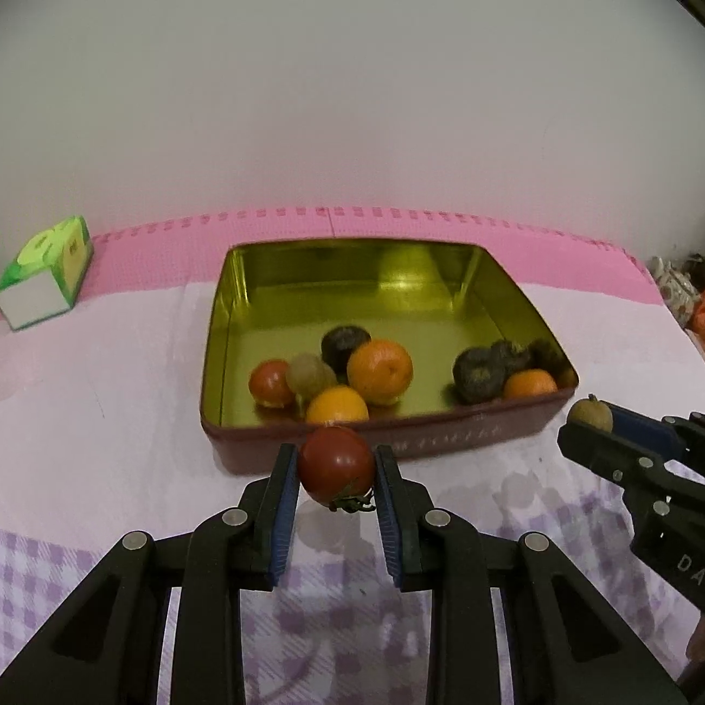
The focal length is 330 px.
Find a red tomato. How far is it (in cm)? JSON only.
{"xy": [267, 385], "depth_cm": 19.6}
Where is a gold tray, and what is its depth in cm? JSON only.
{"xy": [442, 299], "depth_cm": 29.8}
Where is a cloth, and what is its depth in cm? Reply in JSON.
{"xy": [59, 436], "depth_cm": 18.3}
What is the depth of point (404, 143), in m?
0.352
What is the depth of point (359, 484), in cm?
10.4
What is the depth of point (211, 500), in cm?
17.1
